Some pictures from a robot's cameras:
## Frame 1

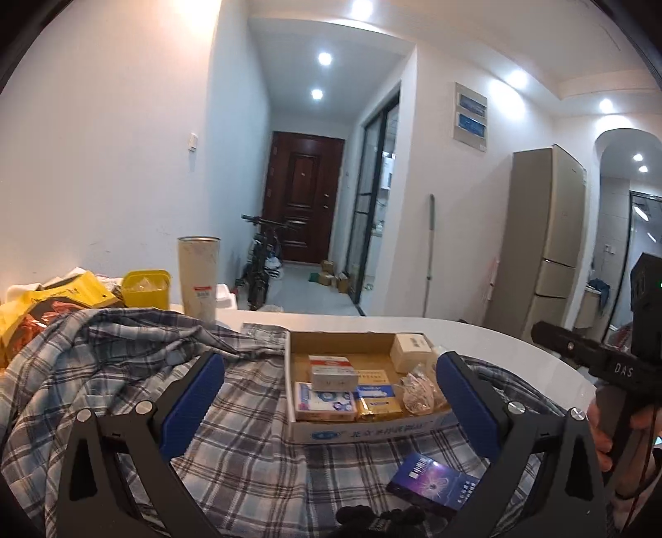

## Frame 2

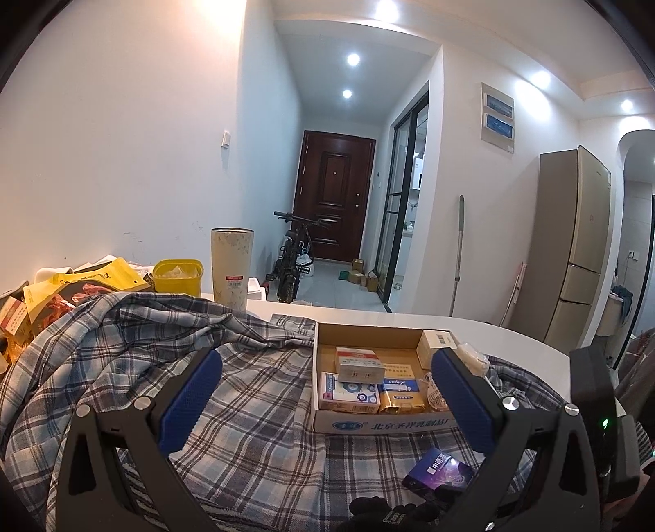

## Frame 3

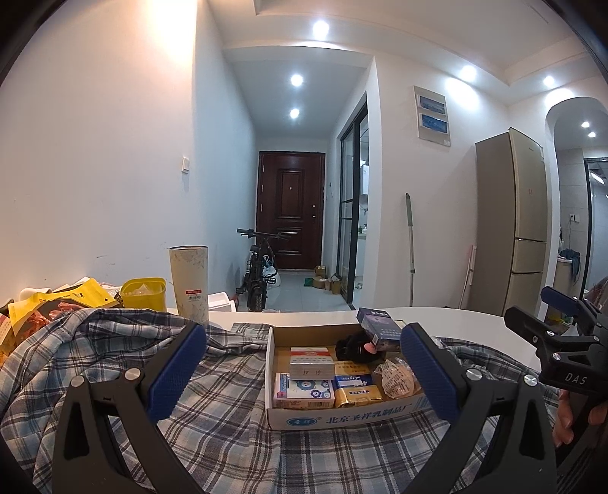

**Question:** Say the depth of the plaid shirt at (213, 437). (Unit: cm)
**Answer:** 18

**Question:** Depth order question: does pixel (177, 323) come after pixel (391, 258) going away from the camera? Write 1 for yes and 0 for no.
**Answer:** 0

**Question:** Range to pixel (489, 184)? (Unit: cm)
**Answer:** 137

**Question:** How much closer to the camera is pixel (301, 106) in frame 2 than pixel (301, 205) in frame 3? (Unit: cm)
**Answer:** 107

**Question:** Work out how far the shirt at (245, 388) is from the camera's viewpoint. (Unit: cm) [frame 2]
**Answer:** 28

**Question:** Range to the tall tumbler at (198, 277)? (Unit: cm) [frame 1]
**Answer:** 40

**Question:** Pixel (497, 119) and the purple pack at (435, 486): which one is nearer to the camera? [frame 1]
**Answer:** purple pack at (435, 486)

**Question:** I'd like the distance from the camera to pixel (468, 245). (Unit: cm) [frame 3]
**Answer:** 159

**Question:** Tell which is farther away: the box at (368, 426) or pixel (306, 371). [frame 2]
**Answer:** pixel (306, 371)

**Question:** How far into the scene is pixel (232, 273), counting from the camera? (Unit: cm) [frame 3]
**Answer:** 258

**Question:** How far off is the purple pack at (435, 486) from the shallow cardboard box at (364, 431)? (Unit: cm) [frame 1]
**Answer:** 10

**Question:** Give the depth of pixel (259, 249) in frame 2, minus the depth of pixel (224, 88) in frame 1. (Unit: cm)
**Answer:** 113

